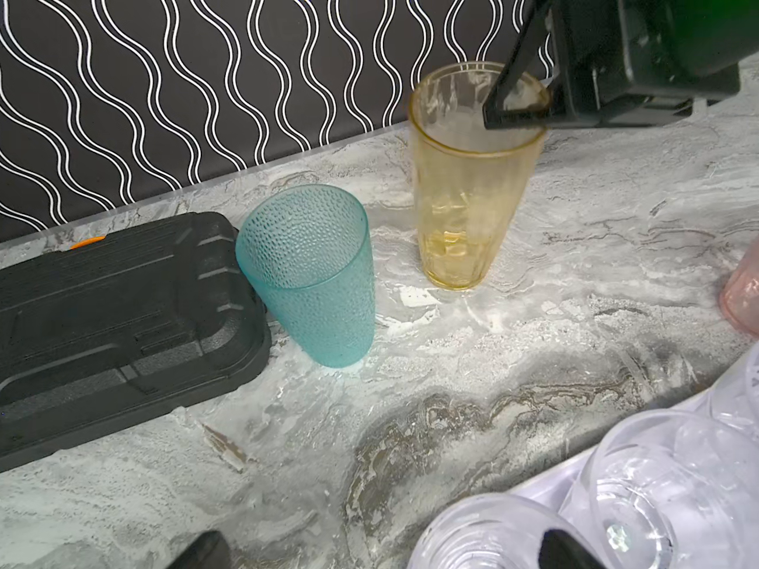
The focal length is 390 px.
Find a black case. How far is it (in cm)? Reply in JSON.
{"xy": [112, 331], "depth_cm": 26.9}
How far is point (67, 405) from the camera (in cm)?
25.6
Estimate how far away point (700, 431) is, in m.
0.18
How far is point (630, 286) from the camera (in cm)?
31.9
